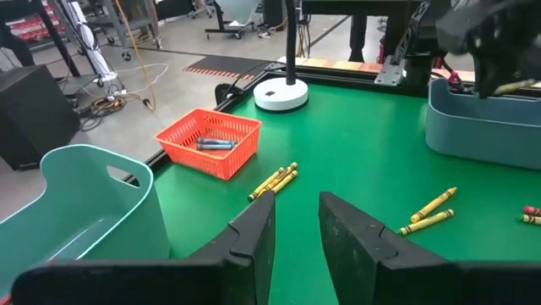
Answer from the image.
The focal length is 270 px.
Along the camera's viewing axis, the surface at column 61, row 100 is 7.4 ft out.
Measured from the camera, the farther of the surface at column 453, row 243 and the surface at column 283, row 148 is the surface at column 283, row 148.
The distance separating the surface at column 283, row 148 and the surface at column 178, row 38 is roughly 15.2 ft.
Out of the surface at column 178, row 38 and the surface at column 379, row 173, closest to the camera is the surface at column 379, row 173.
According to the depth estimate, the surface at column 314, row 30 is 12.6 ft from the camera.
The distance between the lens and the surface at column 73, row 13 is 9.1 ft.
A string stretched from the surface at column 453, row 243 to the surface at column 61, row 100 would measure 9.2 ft.
